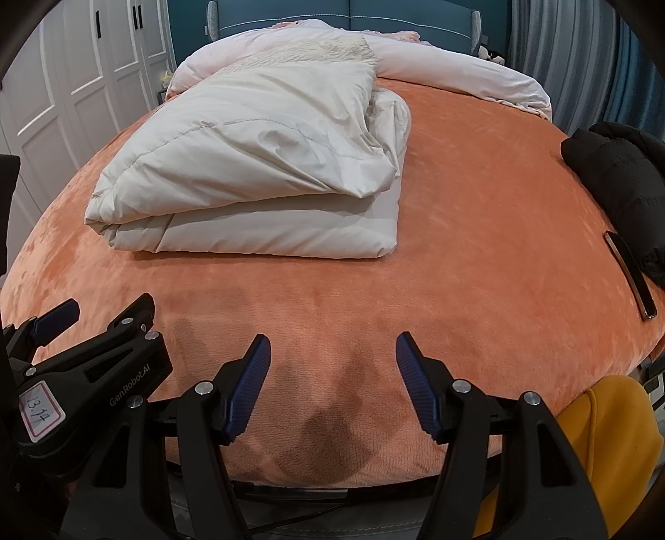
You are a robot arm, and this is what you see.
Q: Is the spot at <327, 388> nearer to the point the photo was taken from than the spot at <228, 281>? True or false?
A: true
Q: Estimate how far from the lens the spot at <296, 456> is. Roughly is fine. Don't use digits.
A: twelve centimetres
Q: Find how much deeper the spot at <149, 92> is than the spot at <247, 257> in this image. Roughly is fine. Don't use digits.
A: ninety-six centimetres
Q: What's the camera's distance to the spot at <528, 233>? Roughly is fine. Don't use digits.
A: twenty-four centimetres
